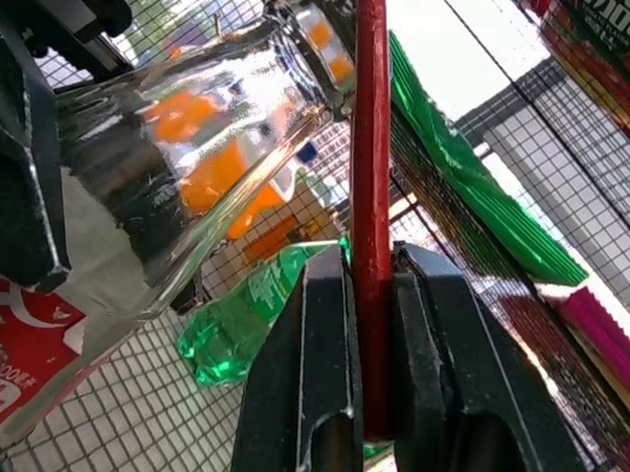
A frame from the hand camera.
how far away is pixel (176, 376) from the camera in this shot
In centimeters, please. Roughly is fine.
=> 30
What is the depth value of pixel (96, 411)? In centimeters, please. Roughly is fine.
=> 22
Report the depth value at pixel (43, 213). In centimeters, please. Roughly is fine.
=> 7
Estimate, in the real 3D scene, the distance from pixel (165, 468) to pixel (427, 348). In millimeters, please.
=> 222
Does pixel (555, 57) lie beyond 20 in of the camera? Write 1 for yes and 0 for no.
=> 0
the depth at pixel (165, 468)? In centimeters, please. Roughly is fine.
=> 24
